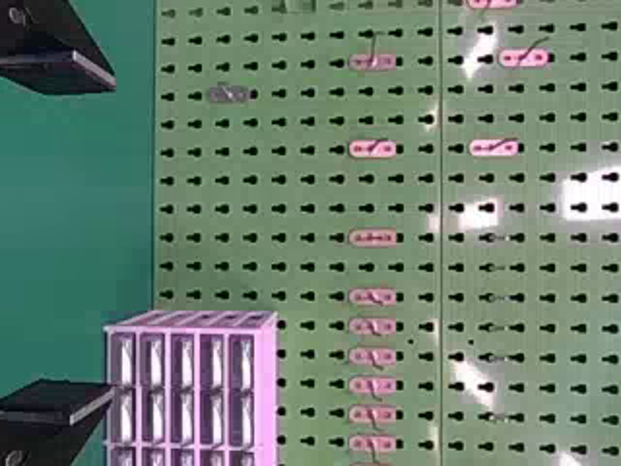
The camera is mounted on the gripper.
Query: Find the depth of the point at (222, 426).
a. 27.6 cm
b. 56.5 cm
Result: b.
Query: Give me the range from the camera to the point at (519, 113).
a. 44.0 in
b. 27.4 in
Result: b.
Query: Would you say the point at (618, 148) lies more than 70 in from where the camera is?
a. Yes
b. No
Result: b.
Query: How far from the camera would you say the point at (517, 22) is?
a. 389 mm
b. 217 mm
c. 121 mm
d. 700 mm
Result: d.
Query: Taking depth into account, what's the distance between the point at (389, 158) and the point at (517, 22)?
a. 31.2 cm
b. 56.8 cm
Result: a.
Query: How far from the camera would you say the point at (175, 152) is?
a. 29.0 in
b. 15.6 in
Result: a.
